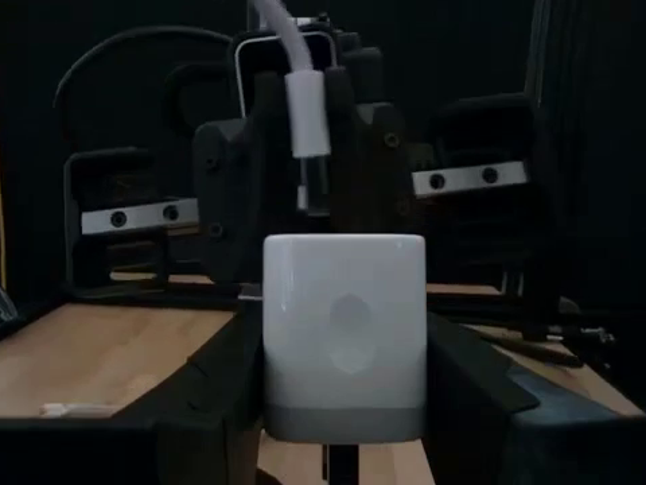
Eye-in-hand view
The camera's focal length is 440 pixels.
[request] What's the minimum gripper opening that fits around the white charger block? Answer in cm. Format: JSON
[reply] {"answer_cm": 3.1}
